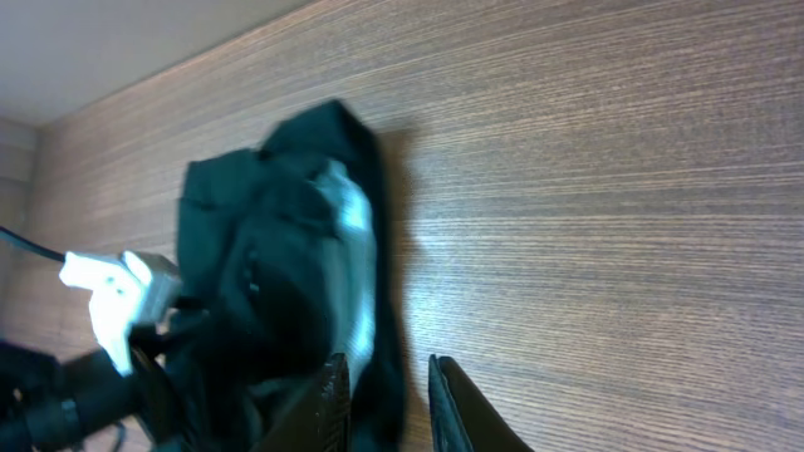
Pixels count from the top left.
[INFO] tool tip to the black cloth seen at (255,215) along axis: 23.4 cm
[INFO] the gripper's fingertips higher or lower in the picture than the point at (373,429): Higher
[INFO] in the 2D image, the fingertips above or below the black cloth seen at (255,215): Below
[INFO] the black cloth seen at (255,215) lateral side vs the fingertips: Left
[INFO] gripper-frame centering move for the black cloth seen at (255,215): 11.8 cm to the left / 6.0 cm down
